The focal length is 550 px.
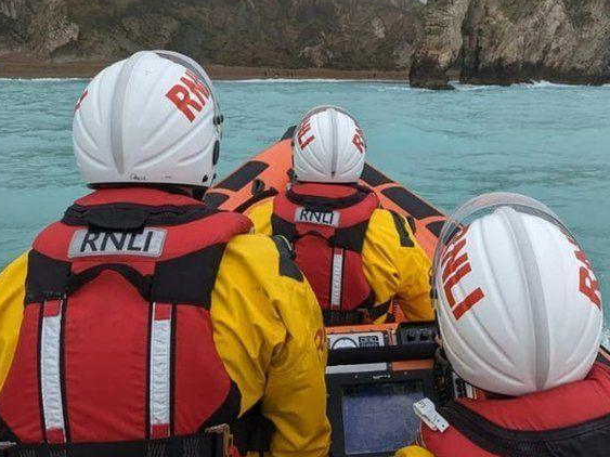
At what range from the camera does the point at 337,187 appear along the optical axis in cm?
264

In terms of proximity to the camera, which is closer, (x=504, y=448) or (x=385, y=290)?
(x=504, y=448)

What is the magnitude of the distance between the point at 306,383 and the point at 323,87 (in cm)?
3519

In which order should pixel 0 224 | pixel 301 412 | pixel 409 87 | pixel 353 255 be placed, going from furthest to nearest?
pixel 409 87 → pixel 0 224 → pixel 353 255 → pixel 301 412

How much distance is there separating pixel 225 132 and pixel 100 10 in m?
59.6

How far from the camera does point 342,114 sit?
3045 mm

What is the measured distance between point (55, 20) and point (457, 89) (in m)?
46.3

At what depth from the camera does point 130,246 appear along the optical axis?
1.11 meters

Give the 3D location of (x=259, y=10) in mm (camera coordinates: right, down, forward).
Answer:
(-5969, -28986, 75082)

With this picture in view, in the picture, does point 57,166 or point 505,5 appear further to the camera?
point 505,5

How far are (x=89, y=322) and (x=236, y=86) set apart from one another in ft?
115

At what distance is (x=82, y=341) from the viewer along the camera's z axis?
41.3 inches

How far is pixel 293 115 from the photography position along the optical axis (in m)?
17.9

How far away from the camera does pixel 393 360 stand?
190 centimetres

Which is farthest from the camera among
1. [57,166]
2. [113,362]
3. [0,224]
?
[57,166]

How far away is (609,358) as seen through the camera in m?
2.30

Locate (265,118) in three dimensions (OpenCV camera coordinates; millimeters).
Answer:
(-1178, -3356, 17137)

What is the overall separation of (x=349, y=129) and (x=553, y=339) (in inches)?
82.9

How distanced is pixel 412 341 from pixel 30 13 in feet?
242

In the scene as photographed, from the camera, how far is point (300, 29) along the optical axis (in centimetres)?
7445

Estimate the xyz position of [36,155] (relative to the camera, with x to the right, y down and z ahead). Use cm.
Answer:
(-492, -133, 1040)

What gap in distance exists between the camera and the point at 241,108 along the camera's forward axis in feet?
65.8

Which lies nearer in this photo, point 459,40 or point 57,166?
point 57,166
